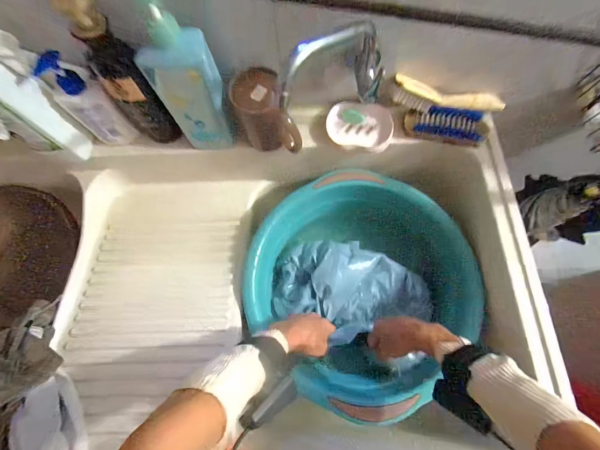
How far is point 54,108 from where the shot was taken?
18.58 inches

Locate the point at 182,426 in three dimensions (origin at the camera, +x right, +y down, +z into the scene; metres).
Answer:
(-0.092, 0.159, 0.240)

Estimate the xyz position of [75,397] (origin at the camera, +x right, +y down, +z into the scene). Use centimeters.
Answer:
(-31.8, 24.5, 43.2)

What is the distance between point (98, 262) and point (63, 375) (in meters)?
0.199

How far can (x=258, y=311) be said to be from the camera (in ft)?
1.661

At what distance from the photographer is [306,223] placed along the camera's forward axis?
59.7 cm

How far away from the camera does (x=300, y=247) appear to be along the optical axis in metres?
0.595

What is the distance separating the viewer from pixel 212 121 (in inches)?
18.46

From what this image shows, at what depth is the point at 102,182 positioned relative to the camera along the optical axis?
1.914 ft

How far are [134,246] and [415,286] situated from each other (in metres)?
0.553

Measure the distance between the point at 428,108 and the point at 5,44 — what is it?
60.0 centimetres

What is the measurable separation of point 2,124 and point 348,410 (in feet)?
2.140

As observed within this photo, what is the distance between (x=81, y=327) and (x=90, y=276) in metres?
0.090

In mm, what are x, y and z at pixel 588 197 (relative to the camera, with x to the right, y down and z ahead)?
(452, -43, 476)

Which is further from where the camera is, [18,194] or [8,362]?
[18,194]

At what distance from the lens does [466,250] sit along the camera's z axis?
20.08 inches

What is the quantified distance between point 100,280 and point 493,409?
62.1cm

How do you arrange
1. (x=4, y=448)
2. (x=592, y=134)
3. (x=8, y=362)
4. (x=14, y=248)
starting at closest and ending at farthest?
1. (x=4, y=448)
2. (x=8, y=362)
3. (x=592, y=134)
4. (x=14, y=248)

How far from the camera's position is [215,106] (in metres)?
0.446

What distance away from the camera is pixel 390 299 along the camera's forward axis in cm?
56.7

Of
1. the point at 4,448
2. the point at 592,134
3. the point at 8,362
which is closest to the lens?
the point at 4,448

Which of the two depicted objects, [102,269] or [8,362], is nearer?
[8,362]

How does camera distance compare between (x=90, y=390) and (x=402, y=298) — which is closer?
(x=90, y=390)
